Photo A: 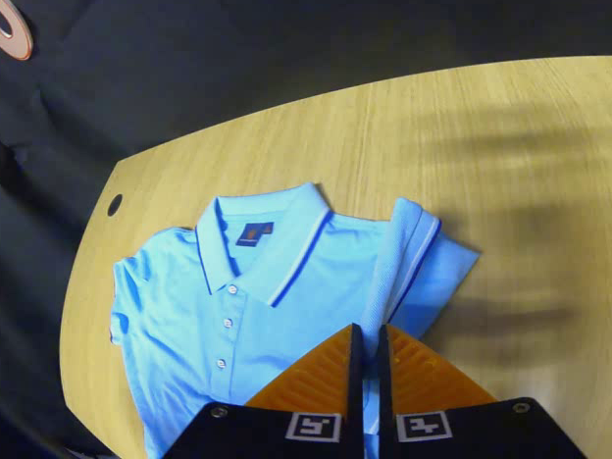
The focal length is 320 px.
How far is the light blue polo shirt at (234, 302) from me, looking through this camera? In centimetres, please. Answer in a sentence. From where the picture was taken, the light blue polo shirt at (234, 302) is about 27.4cm away.
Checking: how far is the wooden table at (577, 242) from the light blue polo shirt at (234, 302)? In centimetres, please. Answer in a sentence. The segment joining the wooden table at (577, 242) and the light blue polo shirt at (234, 302) has a length of 27.6cm.
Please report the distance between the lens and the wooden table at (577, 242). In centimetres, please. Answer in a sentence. The wooden table at (577, 242) appears at a camera distance of 15.0cm.
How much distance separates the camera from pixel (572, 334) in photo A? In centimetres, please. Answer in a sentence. The scene depth at pixel (572, 334) in photo A is 13.1cm.
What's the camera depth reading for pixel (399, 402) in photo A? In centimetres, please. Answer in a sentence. Seen from the camera, pixel (399, 402) in photo A lies at a depth of 8.3cm.
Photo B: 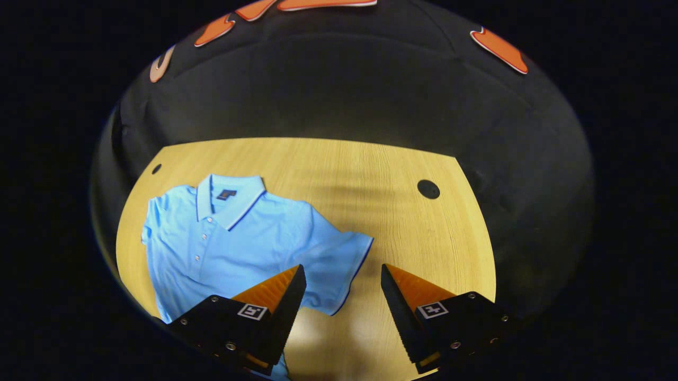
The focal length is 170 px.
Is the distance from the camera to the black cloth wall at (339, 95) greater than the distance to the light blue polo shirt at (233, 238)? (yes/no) yes
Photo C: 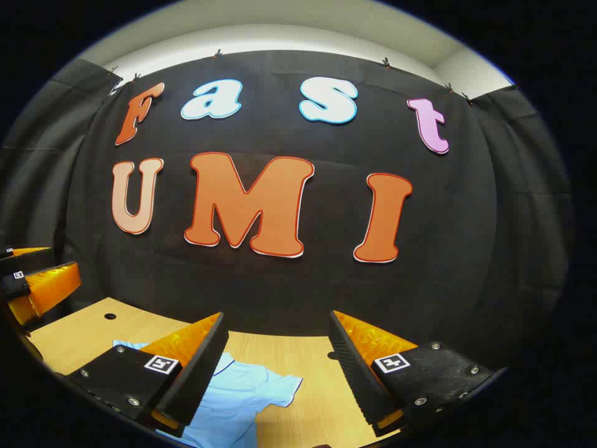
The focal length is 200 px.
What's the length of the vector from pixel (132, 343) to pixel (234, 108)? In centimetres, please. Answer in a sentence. The distance separating pixel (132, 343) and pixel (234, 108) is roughly 92.8cm.
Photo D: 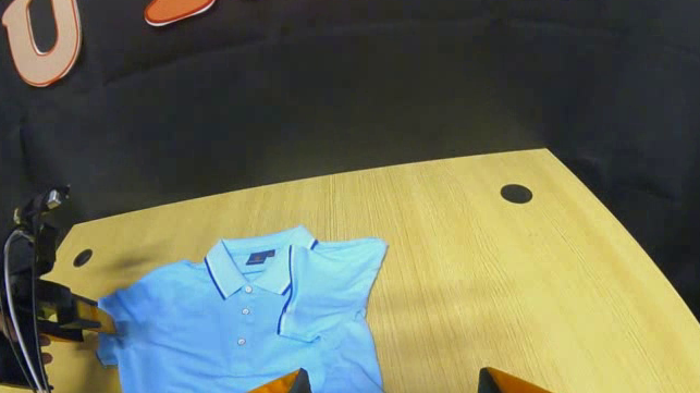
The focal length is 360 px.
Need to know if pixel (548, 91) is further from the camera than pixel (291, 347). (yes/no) yes
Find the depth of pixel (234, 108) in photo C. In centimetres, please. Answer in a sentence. The camera's distance to pixel (234, 108) in photo C comes out to 55.0cm.
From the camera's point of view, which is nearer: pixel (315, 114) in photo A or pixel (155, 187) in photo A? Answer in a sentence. Looking at pixel (315, 114) in photo A and pixel (155, 187) in photo A, the camera sits closer to pixel (315, 114) in photo A.
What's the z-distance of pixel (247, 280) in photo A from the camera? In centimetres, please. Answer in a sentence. The range from the camera to pixel (247, 280) in photo A is 27.1cm.
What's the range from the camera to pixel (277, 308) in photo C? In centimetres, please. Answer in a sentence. Relative to the camera, pixel (277, 308) in photo C sits at a depth of 57.2cm.
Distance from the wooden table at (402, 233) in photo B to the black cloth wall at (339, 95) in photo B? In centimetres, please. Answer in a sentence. Measured point to point, the black cloth wall at (339, 95) in photo B and the wooden table at (402, 233) in photo B are 29.2cm apart.
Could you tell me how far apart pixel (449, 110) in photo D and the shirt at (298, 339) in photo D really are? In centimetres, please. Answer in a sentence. Measured in 3D, the distance from pixel (449, 110) in photo D to the shirt at (298, 339) in photo D is 43.6cm.
